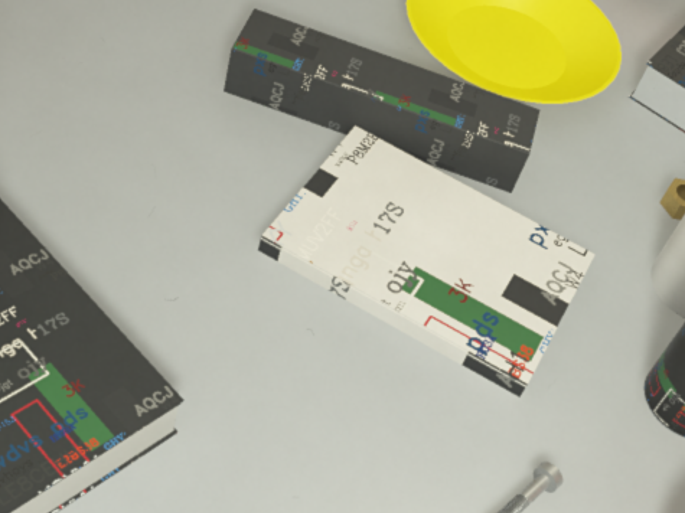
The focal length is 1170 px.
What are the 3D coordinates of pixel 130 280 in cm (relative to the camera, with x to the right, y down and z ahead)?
(-11.6, 1.3, 64.5)

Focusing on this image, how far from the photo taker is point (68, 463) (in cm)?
53.5

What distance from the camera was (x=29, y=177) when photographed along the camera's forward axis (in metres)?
0.676

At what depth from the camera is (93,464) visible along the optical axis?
54.8cm

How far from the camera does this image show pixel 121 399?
561 mm

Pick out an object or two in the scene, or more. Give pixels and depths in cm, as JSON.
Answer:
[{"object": "nut", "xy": [679, 198], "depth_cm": 76.3}, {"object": "bolt", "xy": [541, 484], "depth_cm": 60.2}]

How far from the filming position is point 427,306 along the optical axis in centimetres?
66.0

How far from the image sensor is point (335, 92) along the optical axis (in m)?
0.730

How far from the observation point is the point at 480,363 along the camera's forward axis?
2.120ft

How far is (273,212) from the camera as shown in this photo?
2.290 feet
